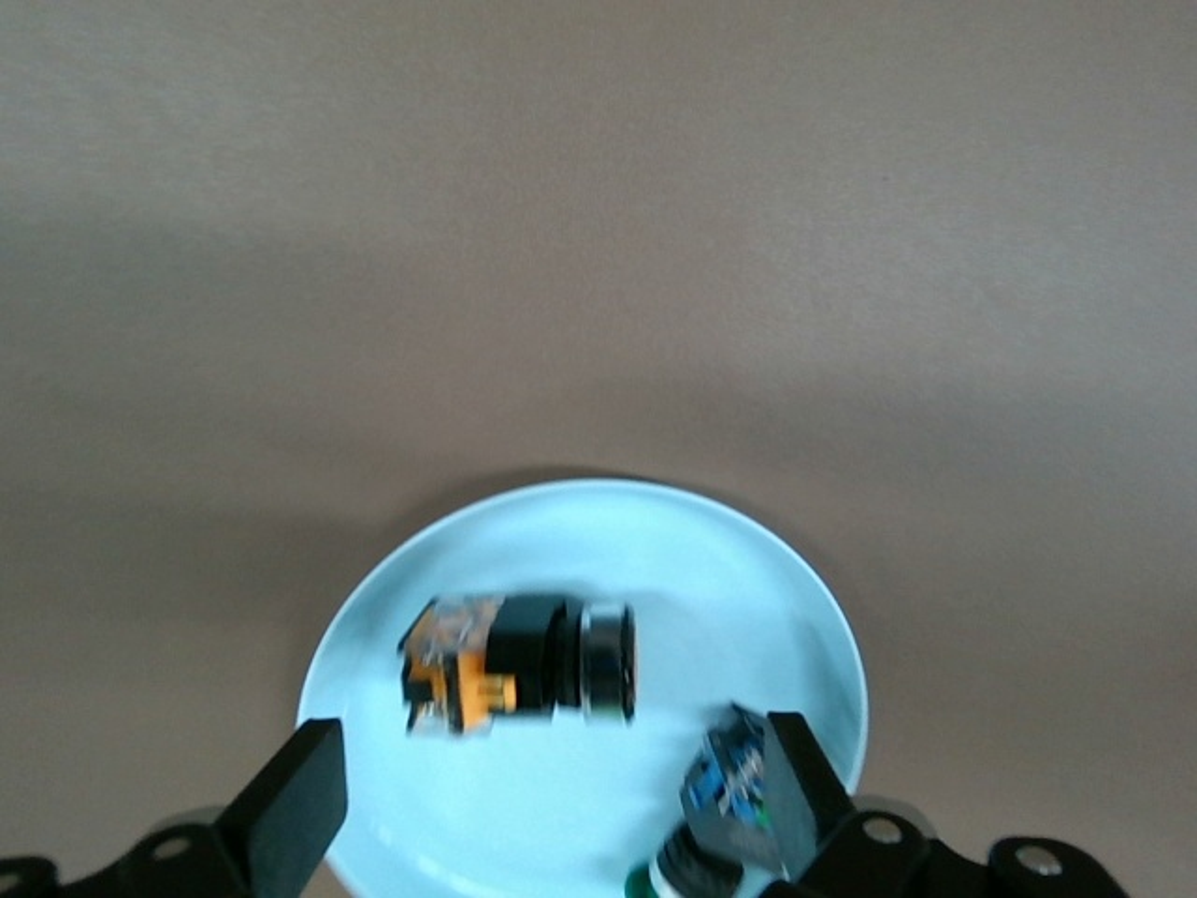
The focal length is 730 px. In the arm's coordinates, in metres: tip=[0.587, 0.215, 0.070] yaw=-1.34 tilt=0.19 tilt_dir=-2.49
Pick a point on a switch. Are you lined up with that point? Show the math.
Switch: at (524, 666)
Where the gripper would land: (555, 632)
Offset right in the picture ~ -0.009 m
Offset up in the picture ~ -0.006 m
Picture right, in the arm's axes = (cos(yaw), sin(yaw)) = (cos(-1.34), sin(-1.34)) = (0.229, -0.973)
Picture up, in the arm's axes = (-sin(yaw), cos(yaw)) = (0.973, 0.229)
Move = offset right * picture right + offset up * picture up = -0.009 * (0.229, -0.973) + (-0.006) * (0.973, 0.229) = (-0.008, 0.007) m
Target = tip + move = (0.587, 0.215) + (-0.008, 0.007) = (0.579, 0.222) m
Distance to move = sqrt((-0.008)**2 + 0.007**2) = 0.011 m
Lined up (within 0.02 m)? 0.011 < 0.02, so yes
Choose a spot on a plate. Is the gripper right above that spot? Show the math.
Plate: at (560, 543)
Where the gripper would land: (555, 632)
Offset right in the picture ~ 0.004 m
Offset up in the picture ~ 0.016 m
Picture right, in the arm's axes = (cos(yaw), sin(yaw)) = (cos(-1.34), sin(-1.34)) = (0.229, -0.973)
Picture up, in the arm's axes = (-sin(yaw), cos(yaw)) = (0.973, 0.229)
Move = offset right * picture right + offset up * picture up = 0.004 * (0.229, -0.973) + 0.016 * (0.973, 0.229) = (0.016, 0.000) m
Target = tip + move = (0.587, 0.215) + (0.016, 0.000) = (0.603, 0.215) m
Distance to move = sqrt(0.016**2 + 0.000**2) = 0.016 m
Lined up (within 0.02 m)? 0.016 < 0.02, so yes
